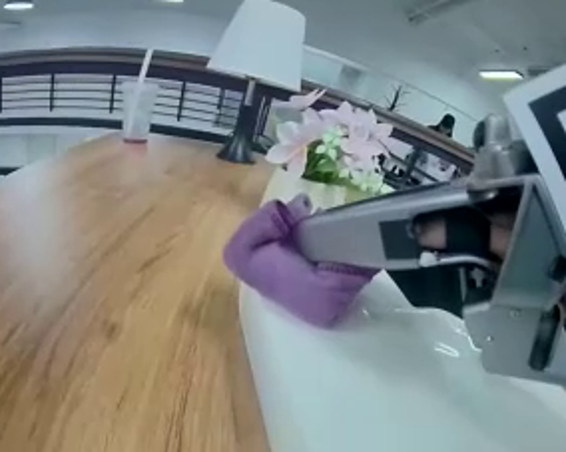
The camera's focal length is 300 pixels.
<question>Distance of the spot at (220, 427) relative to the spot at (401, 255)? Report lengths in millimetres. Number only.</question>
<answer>146</answer>
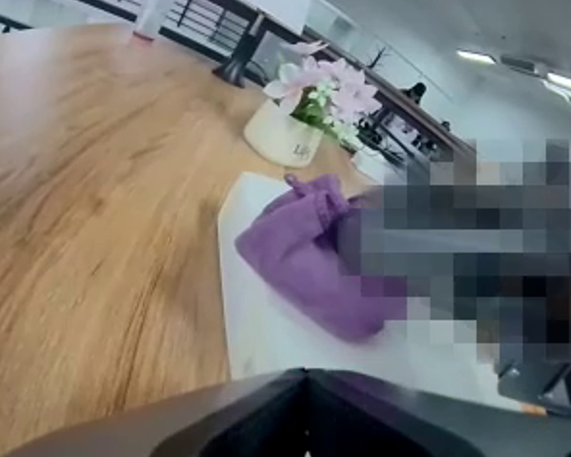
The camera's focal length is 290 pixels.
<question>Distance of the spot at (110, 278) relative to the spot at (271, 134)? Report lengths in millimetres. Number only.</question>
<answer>333</answer>
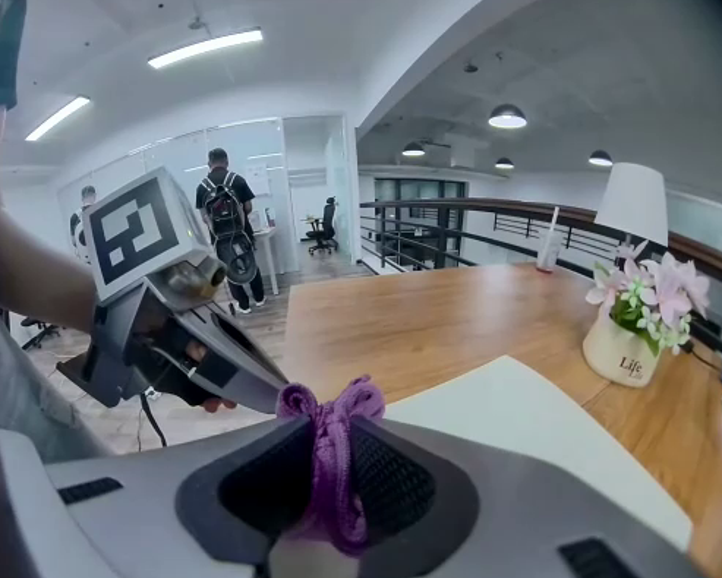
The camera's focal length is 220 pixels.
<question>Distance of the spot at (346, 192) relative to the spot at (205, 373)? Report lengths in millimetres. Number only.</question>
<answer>3744</answer>
